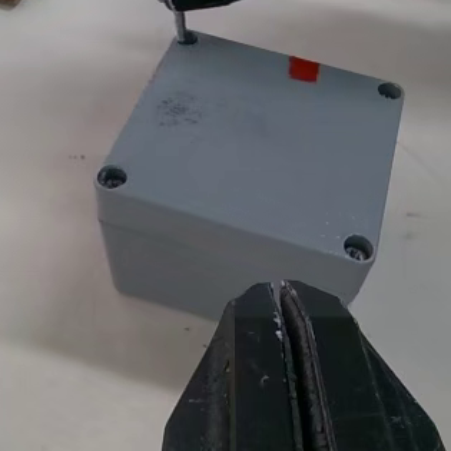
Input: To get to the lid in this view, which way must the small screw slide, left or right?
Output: right
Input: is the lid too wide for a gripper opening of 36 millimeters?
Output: yes
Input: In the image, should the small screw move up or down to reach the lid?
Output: down
